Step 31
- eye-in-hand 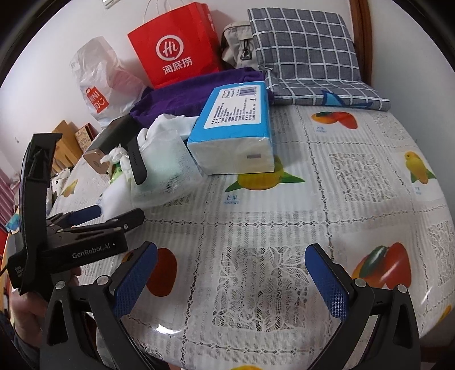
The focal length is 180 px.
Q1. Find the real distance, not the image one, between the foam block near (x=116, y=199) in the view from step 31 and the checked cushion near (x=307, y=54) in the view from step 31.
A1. About 48.5 cm apart.

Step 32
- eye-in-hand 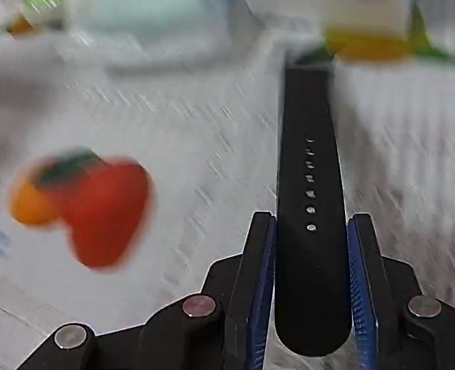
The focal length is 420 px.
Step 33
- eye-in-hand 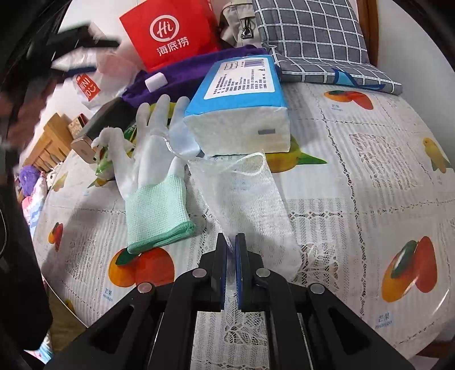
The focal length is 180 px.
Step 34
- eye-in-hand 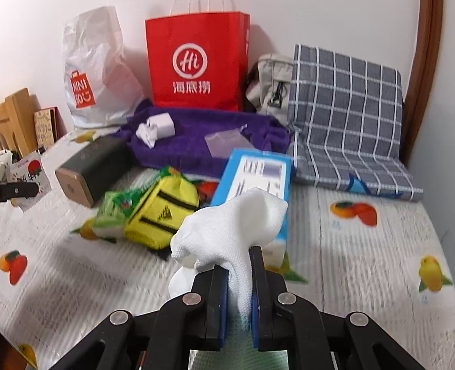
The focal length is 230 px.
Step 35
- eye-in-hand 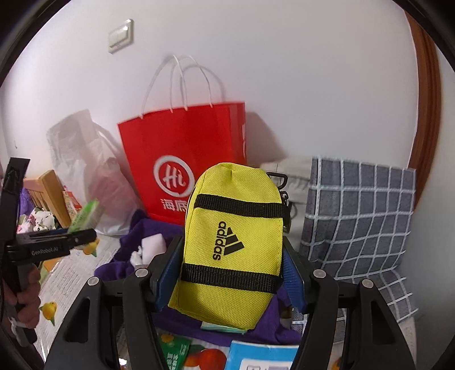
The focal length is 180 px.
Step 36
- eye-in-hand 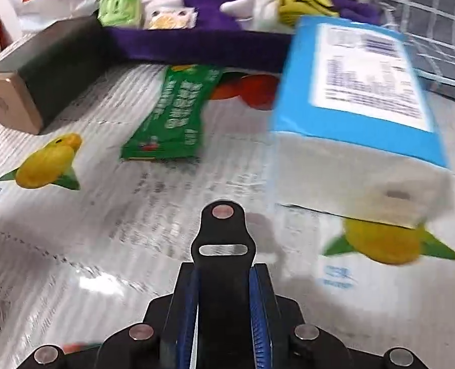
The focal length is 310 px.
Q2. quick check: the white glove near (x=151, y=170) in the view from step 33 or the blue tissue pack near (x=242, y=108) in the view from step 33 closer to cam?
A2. Looks like the blue tissue pack.

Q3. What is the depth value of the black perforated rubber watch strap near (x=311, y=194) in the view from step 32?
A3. Estimated at 12.8 cm.

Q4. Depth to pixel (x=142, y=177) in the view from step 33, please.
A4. Its depth is about 15.9 cm.

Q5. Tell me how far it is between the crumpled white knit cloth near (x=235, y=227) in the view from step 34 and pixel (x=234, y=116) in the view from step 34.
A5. ~46.5 cm

